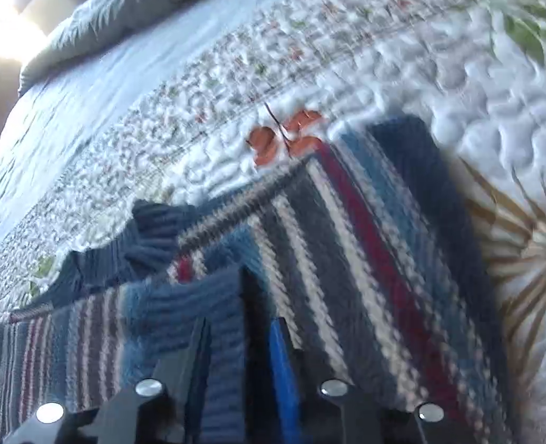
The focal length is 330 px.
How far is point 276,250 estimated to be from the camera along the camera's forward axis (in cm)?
15.9

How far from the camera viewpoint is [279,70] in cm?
24.5

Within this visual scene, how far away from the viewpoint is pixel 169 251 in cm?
21.1

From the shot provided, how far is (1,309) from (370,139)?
58.8 cm

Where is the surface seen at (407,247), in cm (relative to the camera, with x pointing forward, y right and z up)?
(11.4, 5.0, -0.9)

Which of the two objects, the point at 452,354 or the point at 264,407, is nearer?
the point at 452,354

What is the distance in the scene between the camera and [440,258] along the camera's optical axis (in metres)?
0.107

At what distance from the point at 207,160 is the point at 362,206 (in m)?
0.152

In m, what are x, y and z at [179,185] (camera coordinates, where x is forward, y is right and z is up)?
(0.253, -0.074, 0.030)

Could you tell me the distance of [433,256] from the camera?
10.8 centimetres

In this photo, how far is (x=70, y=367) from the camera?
0.194 m

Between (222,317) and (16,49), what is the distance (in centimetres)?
207.0

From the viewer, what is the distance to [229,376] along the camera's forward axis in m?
0.122

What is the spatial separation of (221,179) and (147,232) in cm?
6.9

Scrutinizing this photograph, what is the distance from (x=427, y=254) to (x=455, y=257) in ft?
0.038

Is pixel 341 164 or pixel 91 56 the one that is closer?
pixel 341 164

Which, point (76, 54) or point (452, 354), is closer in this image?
point (452, 354)

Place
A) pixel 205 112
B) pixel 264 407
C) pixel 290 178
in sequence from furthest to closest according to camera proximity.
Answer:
pixel 205 112, pixel 290 178, pixel 264 407

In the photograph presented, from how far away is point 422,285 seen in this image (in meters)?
0.105

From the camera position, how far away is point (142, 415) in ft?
0.198

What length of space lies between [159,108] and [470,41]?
0.315m

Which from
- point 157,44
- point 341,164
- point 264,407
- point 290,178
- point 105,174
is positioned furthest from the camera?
point 157,44

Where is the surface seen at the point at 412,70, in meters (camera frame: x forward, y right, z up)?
(0.178, 0.091, 0.098)
